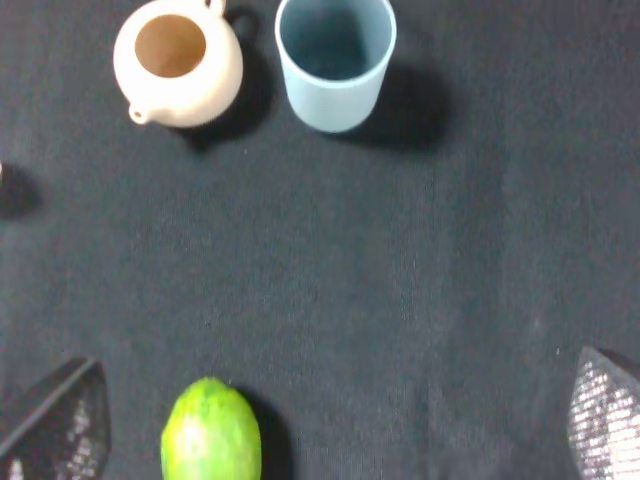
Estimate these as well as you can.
For this image, is the spot at pixel (161, 374) less than 7 inches away from the camera?
A: Yes B: No
-> B
What is the direct line distance between the cup at (335, 62) and the spot at pixel (510, 47)?
A: 5.4 inches B: 9.0 inches
-> A
Is the spot at pixel (510, 47) more distant from the camera than 10 inches?
A: Yes B: No
-> A
If you stretched a string from the green fruit at (211, 431) straight to the spot at pixel (161, 374), how long would it be?
A: 11.3 inches B: 1.6 inches C: 5.9 inches D: 3.1 inches
-> D
Guess how far the cup at (335, 62) is from the lens.
A: 18.2 inches B: 48.8 inches C: 29.8 inches
-> A
camera distance: the spot at pixel (511, 27) less than the green fruit at (211, 431)?
A: Yes B: No
-> B
From the camera, how far is the spot at pixel (155, 30)?
A: 5.0 inches B: 16.6 inches C: 9.1 inches D: 2.7 inches
-> B
I want to know how far the spot at pixel (7, 175) is from the spot at pixel (234, 179).
A: 3.5 inches B: 12.2 inches C: 6.5 inches
-> C
